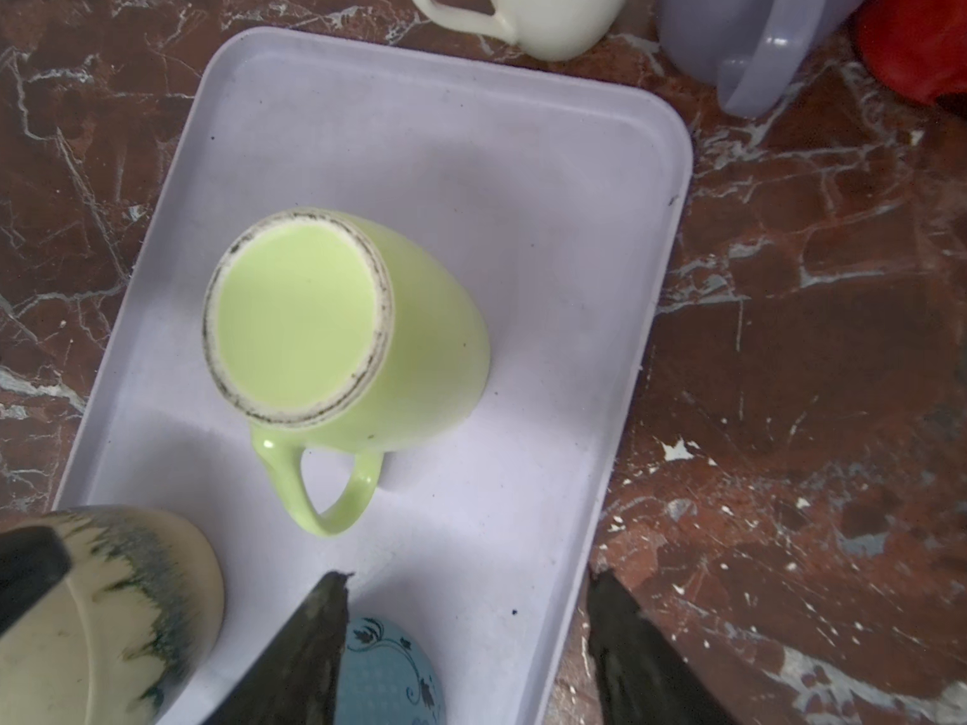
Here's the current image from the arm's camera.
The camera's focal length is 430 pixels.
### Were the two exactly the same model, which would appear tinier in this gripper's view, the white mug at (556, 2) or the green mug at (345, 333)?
The white mug.

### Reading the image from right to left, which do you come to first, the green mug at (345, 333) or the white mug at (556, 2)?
The white mug.

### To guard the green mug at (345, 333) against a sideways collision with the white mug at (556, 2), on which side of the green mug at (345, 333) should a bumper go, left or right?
Right.

